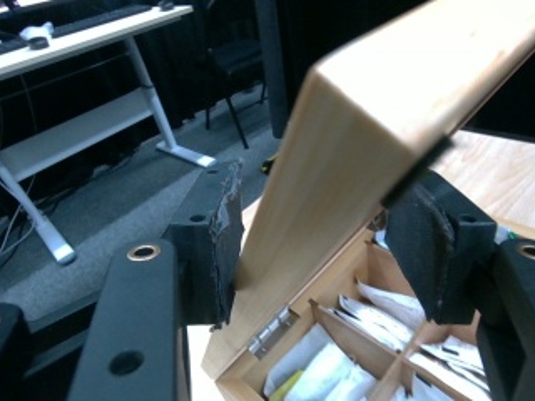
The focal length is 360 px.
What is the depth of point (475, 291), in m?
0.08
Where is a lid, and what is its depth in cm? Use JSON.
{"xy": [385, 122], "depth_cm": 4.7}
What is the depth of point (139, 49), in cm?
194.6
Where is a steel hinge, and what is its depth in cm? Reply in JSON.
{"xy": [268, 338], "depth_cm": 23.8}
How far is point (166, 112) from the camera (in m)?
2.23
